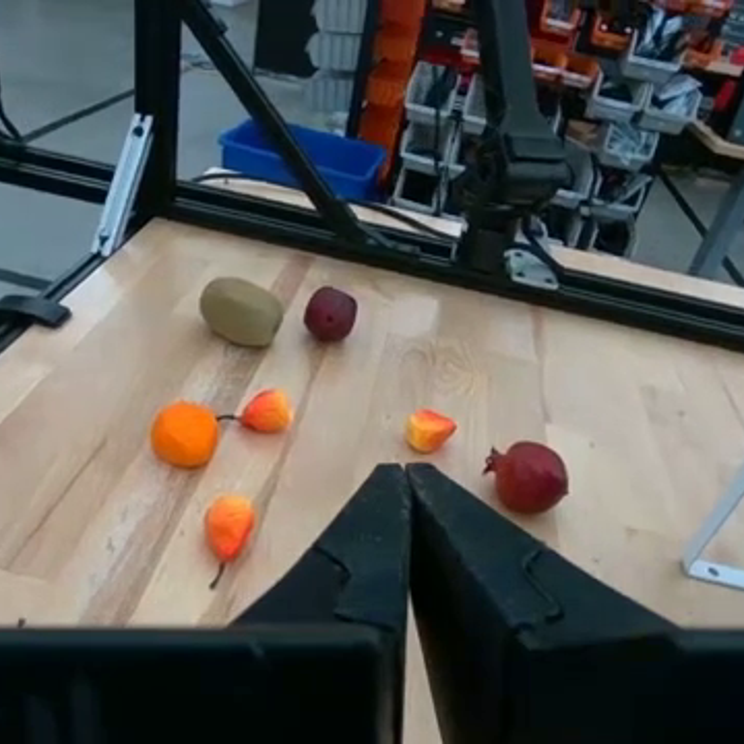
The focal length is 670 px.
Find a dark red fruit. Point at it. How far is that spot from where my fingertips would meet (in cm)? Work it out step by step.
Where the fingertips would meet: at (402, 491), depth ≈ 10.9 cm
Dark red fruit: at (329, 311), depth ≈ 56.5 cm
Ahead = object depth - fingertip depth = 56.5 - 10.9 = 45.6 cm
Right of the fingertips ≈ -1.7 cm
Down from the fingertips ≈ -7.4 cm
Distance = sqrt(ahead^2 + right^2 + down^2) = sqrt(45.6^2 + (-1.7)^2 + (-7.4)^2) = 46.2 cm
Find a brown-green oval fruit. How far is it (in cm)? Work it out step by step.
Location: (238, 306)
Opposite edges: (202, 292), (278, 330)
Span in the image = sqrt((278 - 202)^2 + (330 - 292)^2) = 85 px
Actual span ≈ 7.0 cm
Distance = focal length * actual span / span in the image = 670 * 7.0 / 85 = 55.2 cm
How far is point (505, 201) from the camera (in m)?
0.66
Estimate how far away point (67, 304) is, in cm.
56.8
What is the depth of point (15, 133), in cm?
78.5
